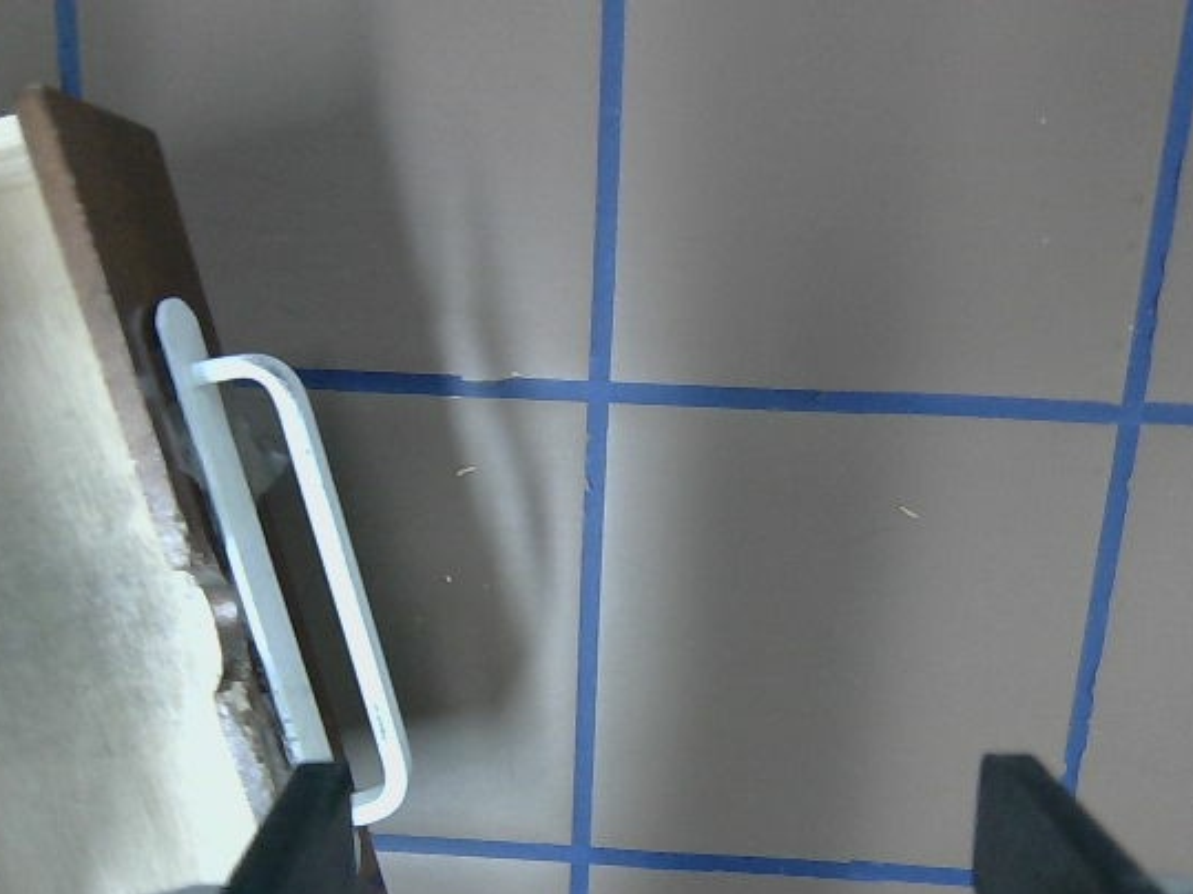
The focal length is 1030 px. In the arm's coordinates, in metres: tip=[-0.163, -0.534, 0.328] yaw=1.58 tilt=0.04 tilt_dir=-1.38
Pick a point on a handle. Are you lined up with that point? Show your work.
Handle: at (195, 370)
Where the gripper would land: (658, 462)
Offset right in the picture ≈ -0.143 m
Offset up in the picture ≈ 0.053 m
Picture right, in the arm's axes = (cos(yaw), sin(yaw)) = (cos(1.58), sin(1.58)) = (-0.009, 1.000)
Picture up, in the arm's axes = (-sin(yaw), cos(yaw)) = (-1.000, -0.009)
Move = offset right · picture right + offset up · picture up = -0.143 · (-0.009, 1.000) + 0.053 · (-1.000, -0.009) = (-0.052, -0.143) m
New position = tip + move = (-0.163, -0.534) + (-0.052, -0.143) = (-0.215, -0.677) m
Distance to move = √((-0.052)² + (-0.143)²) = 0.152 m
Lined up (within 0.02 m)? 0.152 ≥ 0.02, so no
